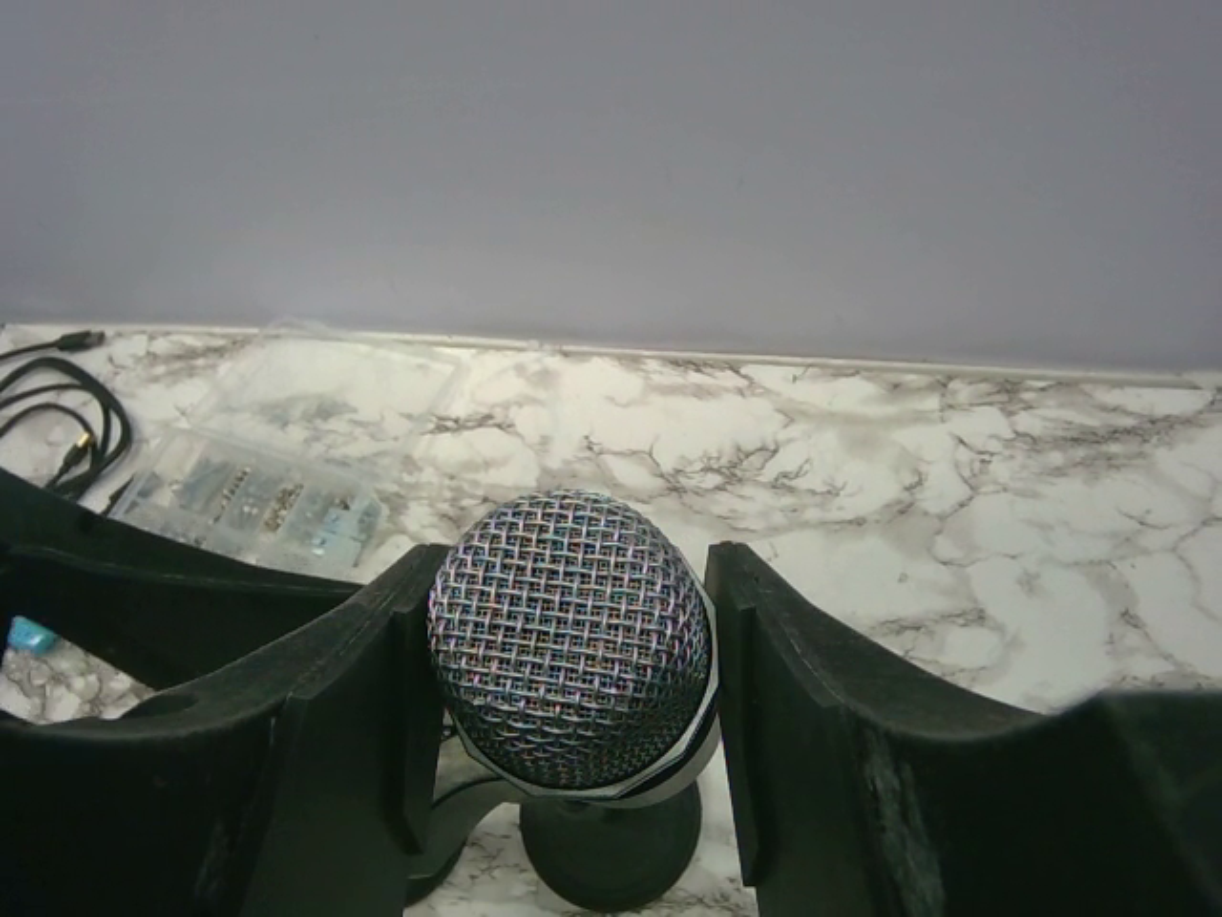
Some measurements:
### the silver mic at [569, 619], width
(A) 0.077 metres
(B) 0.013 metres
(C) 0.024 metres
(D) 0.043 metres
D

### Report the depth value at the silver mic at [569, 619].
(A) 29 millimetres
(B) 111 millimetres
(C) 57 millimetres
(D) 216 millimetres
B

